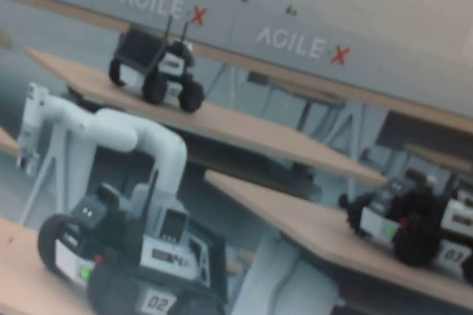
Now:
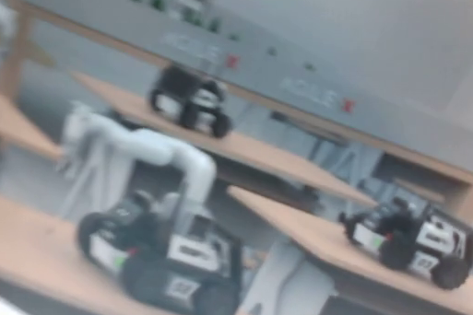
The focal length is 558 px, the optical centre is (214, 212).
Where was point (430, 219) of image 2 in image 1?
[456, 196]
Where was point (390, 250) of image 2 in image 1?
[407, 241]
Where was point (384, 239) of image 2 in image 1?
[398, 226]
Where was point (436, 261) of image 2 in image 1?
[468, 251]
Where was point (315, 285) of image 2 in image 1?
[315, 292]
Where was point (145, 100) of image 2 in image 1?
[106, 74]
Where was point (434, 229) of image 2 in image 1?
[463, 209]
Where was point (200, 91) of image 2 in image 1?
[165, 56]
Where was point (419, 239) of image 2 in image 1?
[443, 224]
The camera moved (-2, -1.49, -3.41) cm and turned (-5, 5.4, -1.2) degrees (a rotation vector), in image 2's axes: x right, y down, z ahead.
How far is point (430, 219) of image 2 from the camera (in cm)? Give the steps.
Same point in image 1: (456, 196)
Lens distortion: small
Corrected for the turn = (456, 196) rotated by (5, -5.4, 1.2) degrees = (398, 153)
Parallax in y = 153 - 219 = -66 px
Pixels from centre = 153 - 212 = -59 px
Depth = (focal length * move down - pixels from centre * move ahead) / parallax = (558 * (-1.49) - (-59) * (-3.41)) / (-66) = (-831.42 - 201.19) / (-66) = -1032.61 / (-66) = 15.6 cm
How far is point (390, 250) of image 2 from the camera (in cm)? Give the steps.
Same point in image 1: (407, 241)
Lens distortion: small
Corrected for the turn = (407, 241) rotated by (5, -5.4, 1.2) degrees = (350, 195)
Parallax in y = 195 - 250 = -55 px
Pixels from centre = 195 - 212 = -17 px
Depth = (focal length * move down - pixels from centre * move ahead) / parallax = (558 * (-1.49) - (-17) * (-3.41)) / (-55) = (-831.42 - 57.97) / (-55) = -889.39 / (-55) = 16.2 cm
